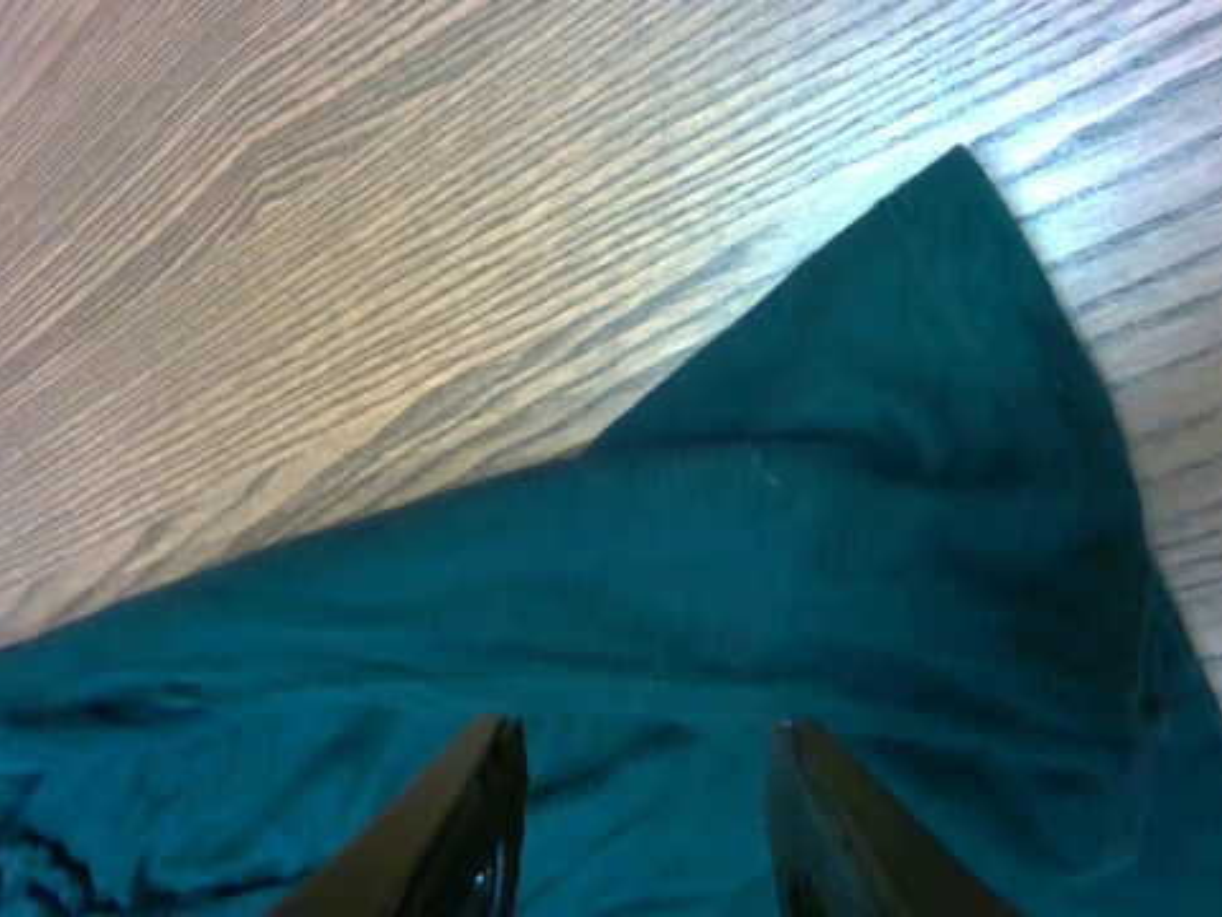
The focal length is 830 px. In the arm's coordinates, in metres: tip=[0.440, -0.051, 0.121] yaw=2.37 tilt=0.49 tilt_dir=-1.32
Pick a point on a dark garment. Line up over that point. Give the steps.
Dark garment: pixel (833, 546)
Going straight down, the gripper lands at: (845, 518)
Error right in the image ≈ -0.002 m
Error up in the image ≈ -0.008 m
Image right, in the arm's axes = (cos(yaw), sin(yaw)) = (cos(2.37), sin(2.37)) = (-0.717, 0.697)
Image up, in the arm's axes = (-sin(yaw), cos(yaw)) = (-0.697, -0.717)
Move = error right × image right + error up × image up = -0.002 × (-0.717, 0.697) + (-0.008) × (-0.697, -0.717) = (0.007, 0.004) m
New position = tip + move = (0.440, -0.051) + (0.007, 0.004) = (0.447, -0.047) m
Length of the move = √(0.007² + 0.004²) = 0.008 m
Lined up before moving (within 0.02 m)? 0.008 < 0.02, so yes
